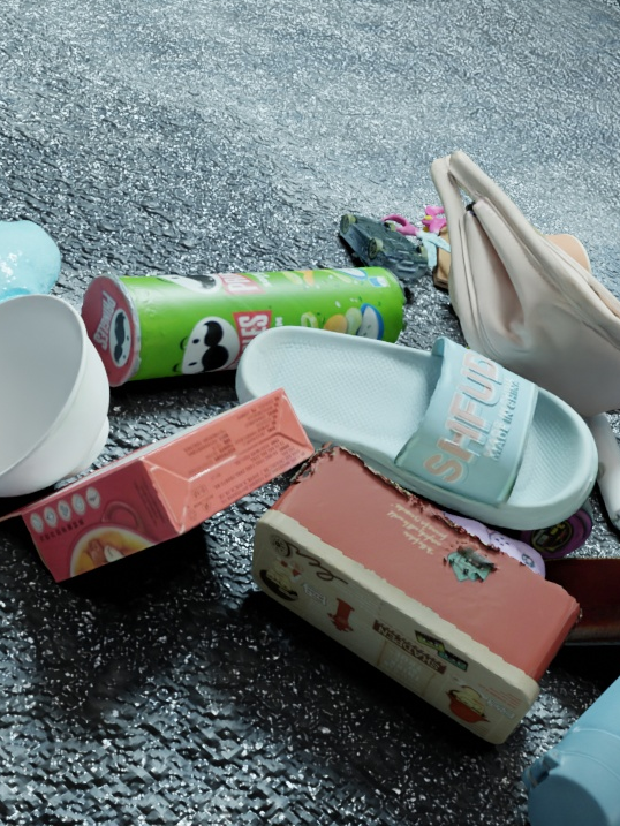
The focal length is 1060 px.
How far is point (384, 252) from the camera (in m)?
0.952
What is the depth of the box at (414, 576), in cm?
57.3
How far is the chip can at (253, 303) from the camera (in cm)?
75.2
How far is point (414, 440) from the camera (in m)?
0.644
